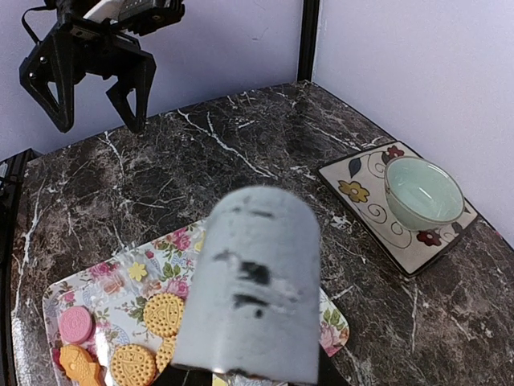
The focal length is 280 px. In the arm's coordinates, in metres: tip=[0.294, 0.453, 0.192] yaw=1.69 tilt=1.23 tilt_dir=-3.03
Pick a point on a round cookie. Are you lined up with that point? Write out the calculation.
Round cookie: pixel (132, 363)
Going straight down, the gripper lands at: (244, 381)
Offset right in the picture: about -0.107 m
Offset up in the picture: about 0.006 m
Picture right, in the arm's axes = (cos(yaw), sin(yaw)) = (cos(1.69), sin(1.69)) = (-0.119, 0.993)
Picture up, in the arm's axes = (-sin(yaw), cos(yaw)) = (-0.993, -0.119)
Move = offset right * picture right + offset up * picture up = -0.107 * (-0.119, 0.993) + 0.006 * (-0.993, -0.119) = (0.007, -0.107) m
New position = tip + move = (0.294, 0.453) + (0.007, -0.107) = (0.301, 0.346) m
Length of the move = sqrt(0.007^2 + (-0.107)^2) = 0.107 m
Lined up (within 0.02 m)? 0.107 >= 0.02, so no
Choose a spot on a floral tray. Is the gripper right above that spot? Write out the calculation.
Floral tray: pixel (104, 289)
Going straight down, the gripper lands at: (244, 381)
Offset right in the picture: about -0.163 m
Offset up in the picture: about 0.086 m
Picture right, in the arm's axes = (cos(yaw), sin(yaw)) = (cos(1.69), sin(1.69)) = (-0.119, 0.993)
Picture up, in the arm's axes = (-sin(yaw), cos(yaw)) = (-0.993, -0.119)
Move = offset right * picture right + offset up * picture up = -0.163 * (-0.119, 0.993) + 0.086 * (-0.993, -0.119) = (-0.066, -0.172) m
New position = tip + move = (0.294, 0.453) + (-0.066, -0.172) = (0.228, 0.281) m
Length of the move = sqrt((-0.066)^2 + (-0.172)^2) = 0.184 m
Lined up (within 0.02 m)? 0.184 >= 0.02, so no
